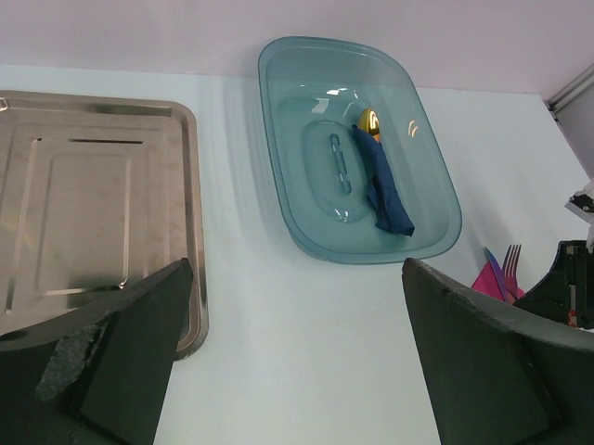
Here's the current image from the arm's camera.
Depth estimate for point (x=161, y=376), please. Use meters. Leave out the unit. 0.118
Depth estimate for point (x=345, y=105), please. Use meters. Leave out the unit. 0.603
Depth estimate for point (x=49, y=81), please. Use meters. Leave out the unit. 0.483
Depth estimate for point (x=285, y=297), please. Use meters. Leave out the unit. 0.447
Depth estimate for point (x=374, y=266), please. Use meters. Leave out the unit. 0.502
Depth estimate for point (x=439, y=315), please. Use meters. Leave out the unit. 0.112
